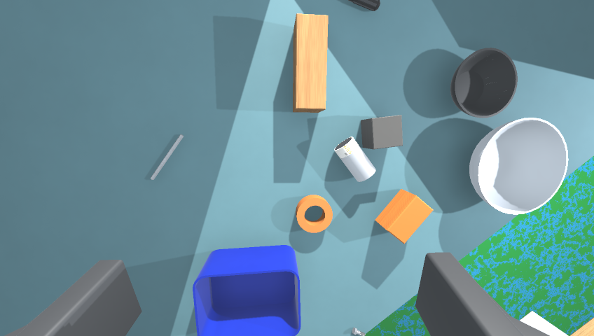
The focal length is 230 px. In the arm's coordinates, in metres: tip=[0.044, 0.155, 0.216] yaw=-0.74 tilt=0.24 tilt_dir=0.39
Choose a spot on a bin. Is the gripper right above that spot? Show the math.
Bin: pixel (249, 294)
Spot straight below the gripper: (275, 168)
Offset right in the image ≈ -0.053 m
Offset up in the image ≈ -0.206 m
Image right, in the arm's axes = (cos(yaw), sin(yaw)) = (cos(-0.74), sin(-0.74)) = (0.738, -0.674)
Image up, in the arm's axes = (-sin(yaw), cos(yaw)) = (0.674, 0.738)
Move = offset right * image right + offset up * image up = -0.053 * (0.738, -0.674) + (-0.206) * (0.674, 0.738) = (-0.178, -0.116) m
New position = tip + move = (0.044, 0.155) + (-0.178, -0.116) = (-0.134, 0.039) m
Length of the move = sqrt((-0.178)^2 + (-0.116)^2) = 0.212 m
Lined up (within 0.02 m)? 0.212 >= 0.02, so no
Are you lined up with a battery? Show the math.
Battery: pixel (355, 160)
Spot straight below the gripper: (275, 168)
Offset right in the image ≈ 0.115 m
Offset up in the image ≈ 0.012 m
Image right, in the arm's axes = (cos(yaw), sin(yaw)) = (cos(-0.74), sin(-0.74)) = (0.738, -0.674)
Image up, in the arm's axes = (-sin(yaw), cos(yaw)) = (0.674, 0.738)
Move = offset right * image right + offset up * image up = 0.115 * (0.738, -0.674) + 0.012 * (0.674, 0.738) = (0.093, -0.069) m
New position = tip + move = (0.044, 0.155) + (0.093, -0.069) = (0.137, 0.086) m
Length of the move = sqrt(0.093^2 + (-0.069)^2) = 0.116 m
Lined up (within 0.02 m)? 0.116 >= 0.02, so no
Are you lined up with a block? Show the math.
Block: pixel (310, 63)
Spot straight below the gripper: (275, 168)
Offset right in the image ≈ 0.048 m
Offset up in the image ≈ 0.139 m
Image right, in the arm's axes = (cos(yaw), sin(yaw)) = (cos(-0.74), sin(-0.74)) = (0.738, -0.674)
Image up, in the arm's axes = (-sin(yaw), cos(yaw)) = (0.674, 0.738)
Move = offset right * image right + offset up * image up = 0.048 * (0.738, -0.674) + 0.139 * (0.674, 0.738) = (0.129, 0.070) m
New position = tip + move = (0.044, 0.155) + (0.129, 0.070) = (0.173, 0.225) m
Length of the move = sqrt(0.129^2 + 0.070^2) = 0.147 m
Lined up (within 0.02 m)? 0.147 >= 0.02, so no
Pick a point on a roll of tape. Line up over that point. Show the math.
Roll of tape: pixel (316, 223)
Spot straight below the gripper: (275, 168)
Offset right in the image ≈ 0.060 m
Offset up in the image ≈ -0.088 m
Image right, in the arm's axes = (cos(yaw), sin(yaw)) = (cos(-0.74), sin(-0.74)) = (0.738, -0.674)
Image up, in the arm's axes = (-sin(yaw), cos(yaw)) = (0.674, 0.738)
Move = offset right * image right + offset up * image up = 0.060 * (0.738, -0.674) + (-0.088) * (0.674, 0.738) = (-0.015, -0.105) m
New position = tip + move = (0.044, 0.155) + (-0.015, -0.105) = (0.029, 0.050) m
Length of the move = sqrt((-0.015)^2 + (-0.105)^2) = 0.106 m
Lined up before the move (within 0.02 m)? 0.106 >= 0.02, so no
